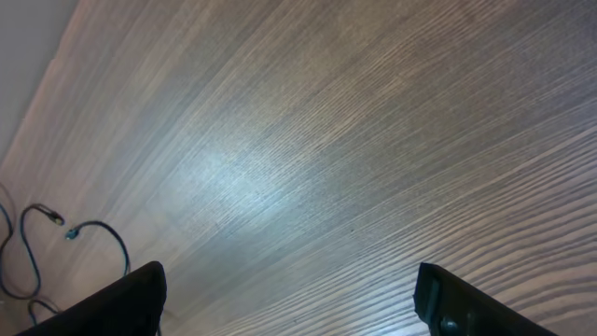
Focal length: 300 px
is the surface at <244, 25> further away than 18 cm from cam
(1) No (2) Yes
(2) Yes
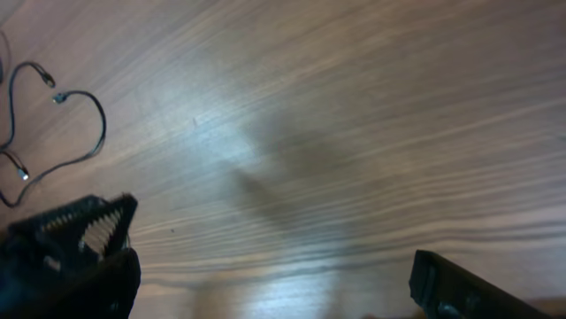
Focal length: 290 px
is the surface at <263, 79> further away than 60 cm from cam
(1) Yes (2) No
(2) No
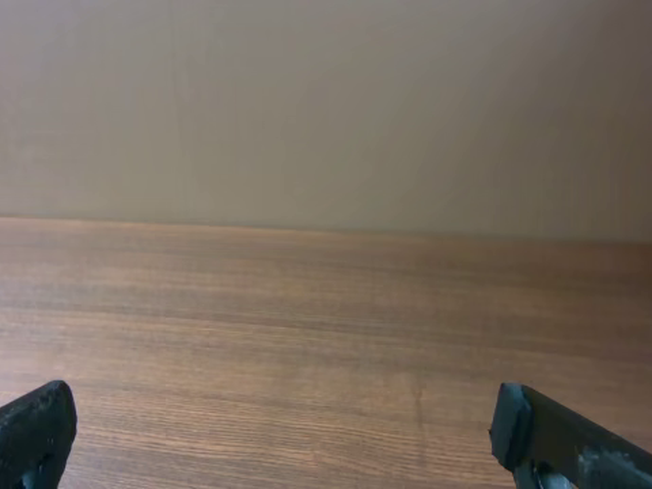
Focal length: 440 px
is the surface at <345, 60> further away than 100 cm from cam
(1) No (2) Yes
(1) No
